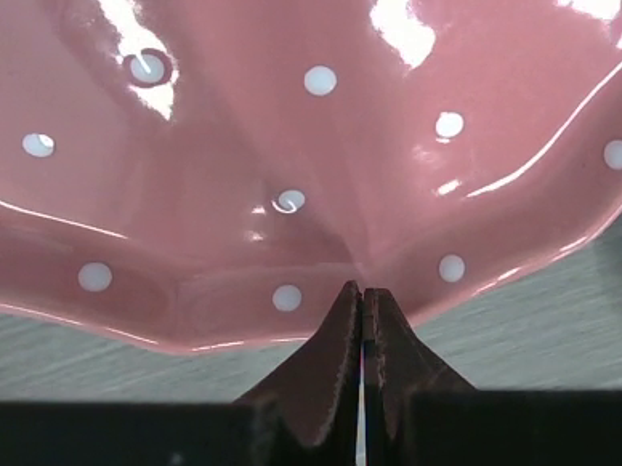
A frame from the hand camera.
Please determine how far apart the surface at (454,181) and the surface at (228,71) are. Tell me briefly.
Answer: Just about 5.9 cm.
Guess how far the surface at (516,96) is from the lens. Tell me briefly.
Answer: Looks like 13.8 cm.
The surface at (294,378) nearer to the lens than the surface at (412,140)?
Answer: yes
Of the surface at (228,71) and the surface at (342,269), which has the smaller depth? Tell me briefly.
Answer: Looks like the surface at (228,71).
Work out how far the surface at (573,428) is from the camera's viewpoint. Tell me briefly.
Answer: Approximately 3.2 cm.
